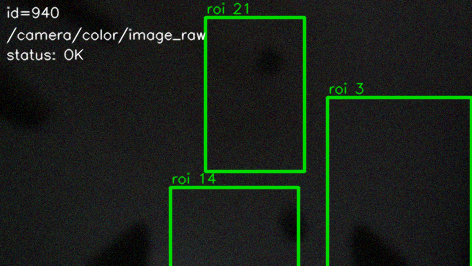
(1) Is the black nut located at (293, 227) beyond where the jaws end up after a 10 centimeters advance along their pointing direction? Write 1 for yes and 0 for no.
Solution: 0
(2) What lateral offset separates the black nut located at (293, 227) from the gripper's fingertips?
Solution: Right 4.2 centimeters.
